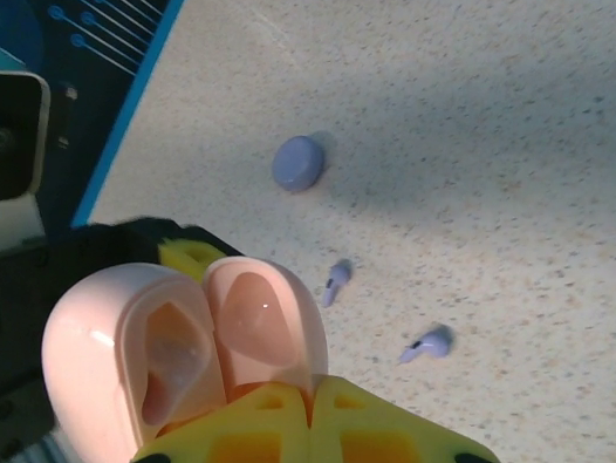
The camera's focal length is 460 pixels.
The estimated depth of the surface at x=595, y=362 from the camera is 0.227 m.
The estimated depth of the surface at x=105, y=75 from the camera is 0.713 m.
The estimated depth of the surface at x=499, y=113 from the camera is 0.304 m.
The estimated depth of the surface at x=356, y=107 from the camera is 0.389 m.
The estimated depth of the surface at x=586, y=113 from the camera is 0.269 m.
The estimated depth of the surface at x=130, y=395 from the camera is 0.071 m.
